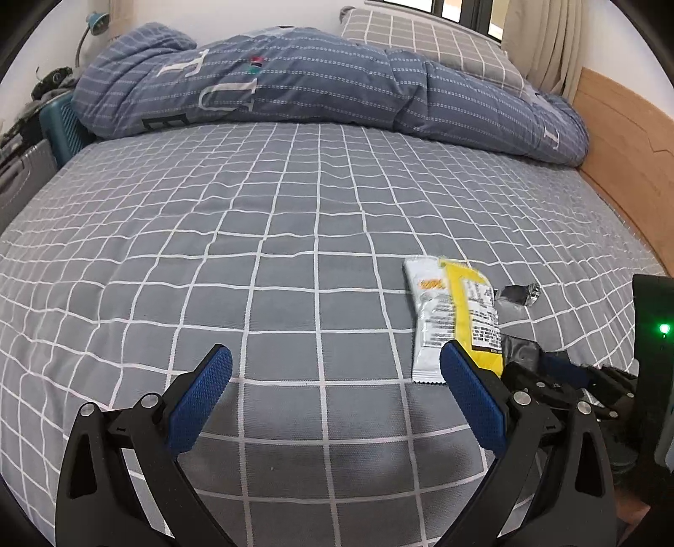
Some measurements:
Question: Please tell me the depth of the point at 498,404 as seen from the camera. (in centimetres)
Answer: 6.4 cm

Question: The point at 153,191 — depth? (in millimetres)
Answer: 293 mm

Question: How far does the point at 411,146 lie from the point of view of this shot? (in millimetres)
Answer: 501 mm

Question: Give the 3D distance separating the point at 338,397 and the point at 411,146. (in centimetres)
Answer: 53.3 cm

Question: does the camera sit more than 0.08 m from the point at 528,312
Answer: yes

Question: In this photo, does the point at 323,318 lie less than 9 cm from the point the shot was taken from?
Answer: no

